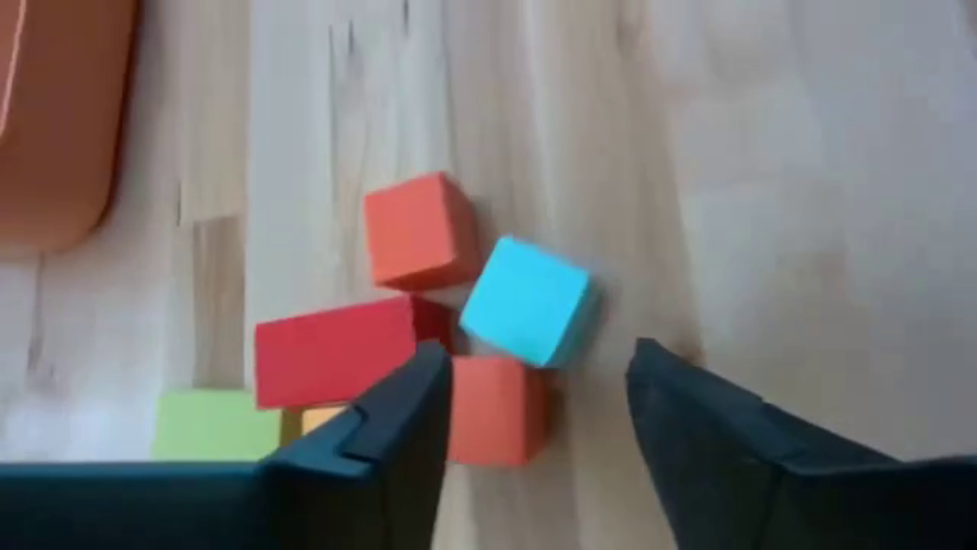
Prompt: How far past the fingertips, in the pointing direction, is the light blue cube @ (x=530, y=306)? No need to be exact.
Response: 4cm

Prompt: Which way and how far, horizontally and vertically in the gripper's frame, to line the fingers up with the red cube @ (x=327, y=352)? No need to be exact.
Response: 6cm to the left and 2cm down

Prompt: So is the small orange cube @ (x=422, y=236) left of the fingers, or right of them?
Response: left

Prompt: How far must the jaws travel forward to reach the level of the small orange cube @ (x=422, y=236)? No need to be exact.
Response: 6cm

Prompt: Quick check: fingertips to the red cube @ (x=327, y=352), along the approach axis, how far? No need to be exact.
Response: 5cm

